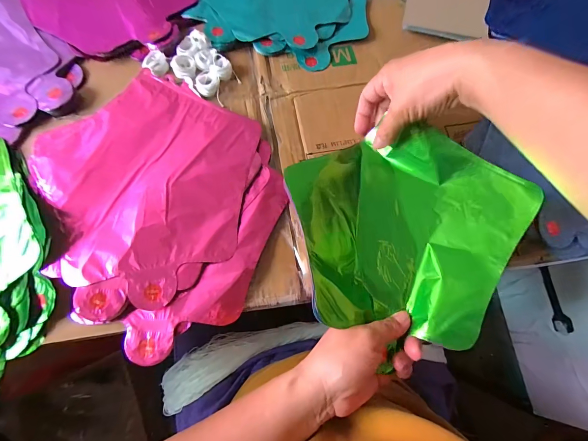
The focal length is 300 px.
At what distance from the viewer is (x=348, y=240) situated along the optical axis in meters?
0.304

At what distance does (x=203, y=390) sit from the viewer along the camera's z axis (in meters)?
0.414

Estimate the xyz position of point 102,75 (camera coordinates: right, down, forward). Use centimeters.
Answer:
(-24.0, -18.2, 37.0)

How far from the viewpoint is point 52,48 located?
1.239 ft

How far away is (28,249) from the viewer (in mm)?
292

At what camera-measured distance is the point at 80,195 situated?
12.21 inches

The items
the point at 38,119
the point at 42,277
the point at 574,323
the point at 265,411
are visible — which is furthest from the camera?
the point at 574,323

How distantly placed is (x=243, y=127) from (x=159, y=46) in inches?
6.52

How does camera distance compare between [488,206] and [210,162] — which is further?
[210,162]

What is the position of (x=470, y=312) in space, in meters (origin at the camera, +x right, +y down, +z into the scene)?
(0.155, 0.080, 0.260)

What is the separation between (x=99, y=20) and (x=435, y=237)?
0.501 meters

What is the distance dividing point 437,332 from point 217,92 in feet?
1.167

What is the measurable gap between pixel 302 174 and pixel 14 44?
1.335ft

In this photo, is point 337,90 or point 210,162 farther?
point 337,90

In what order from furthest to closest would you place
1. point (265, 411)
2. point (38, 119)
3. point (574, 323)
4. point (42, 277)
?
point (574, 323), point (38, 119), point (42, 277), point (265, 411)

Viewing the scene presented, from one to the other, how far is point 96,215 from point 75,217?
0.075 ft

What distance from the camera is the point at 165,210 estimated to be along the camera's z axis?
304 millimetres

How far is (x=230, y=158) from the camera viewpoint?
12.72 inches

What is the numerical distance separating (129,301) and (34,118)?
255mm

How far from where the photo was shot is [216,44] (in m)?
0.379

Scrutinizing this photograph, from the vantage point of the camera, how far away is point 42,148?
0.335 m

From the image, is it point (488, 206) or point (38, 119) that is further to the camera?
point (38, 119)

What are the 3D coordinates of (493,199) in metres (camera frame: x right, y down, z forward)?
(0.188, -0.020, 0.279)
